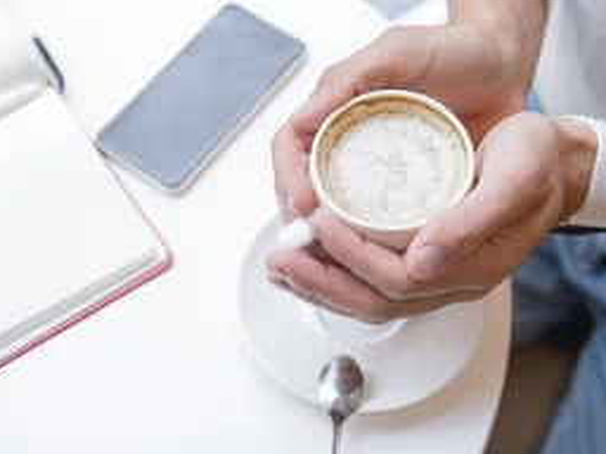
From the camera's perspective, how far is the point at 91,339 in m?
0.87

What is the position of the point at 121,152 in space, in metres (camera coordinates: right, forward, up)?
(-0.16, 0.93, 0.07)

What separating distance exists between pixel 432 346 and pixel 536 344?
0.30 m

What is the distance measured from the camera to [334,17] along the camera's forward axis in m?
1.01

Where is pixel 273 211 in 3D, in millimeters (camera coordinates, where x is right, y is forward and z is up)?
(-26, 916, 14)

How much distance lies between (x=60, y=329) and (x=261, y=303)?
0.17 meters

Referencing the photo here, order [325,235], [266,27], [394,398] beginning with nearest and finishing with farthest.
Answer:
[325,235] < [394,398] < [266,27]

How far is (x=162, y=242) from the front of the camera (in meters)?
0.90

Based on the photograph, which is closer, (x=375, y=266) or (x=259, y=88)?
(x=375, y=266)

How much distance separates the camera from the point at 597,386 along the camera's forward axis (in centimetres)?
103

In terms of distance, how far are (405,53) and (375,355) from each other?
0.81 feet

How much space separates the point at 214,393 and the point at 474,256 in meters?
0.25

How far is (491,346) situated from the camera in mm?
888

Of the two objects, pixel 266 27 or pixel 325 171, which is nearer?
pixel 325 171

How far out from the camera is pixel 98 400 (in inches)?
33.4

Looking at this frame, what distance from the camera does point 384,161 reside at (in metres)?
0.72

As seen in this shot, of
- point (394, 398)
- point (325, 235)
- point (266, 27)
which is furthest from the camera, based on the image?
point (266, 27)

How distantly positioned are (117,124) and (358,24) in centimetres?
25

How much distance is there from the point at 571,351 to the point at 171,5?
56 centimetres

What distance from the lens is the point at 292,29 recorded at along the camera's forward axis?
1002 millimetres

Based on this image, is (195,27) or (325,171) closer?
(325,171)

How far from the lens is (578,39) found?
1.03 metres

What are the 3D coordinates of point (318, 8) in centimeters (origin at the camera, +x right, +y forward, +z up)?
(1, 101, 22)
